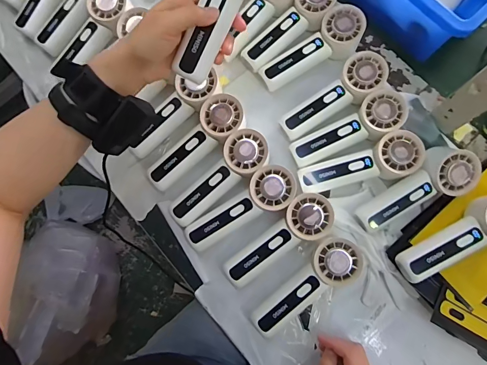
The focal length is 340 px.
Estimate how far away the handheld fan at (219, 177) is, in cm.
44.7
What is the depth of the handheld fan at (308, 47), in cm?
48.2
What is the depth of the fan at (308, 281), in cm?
42.2
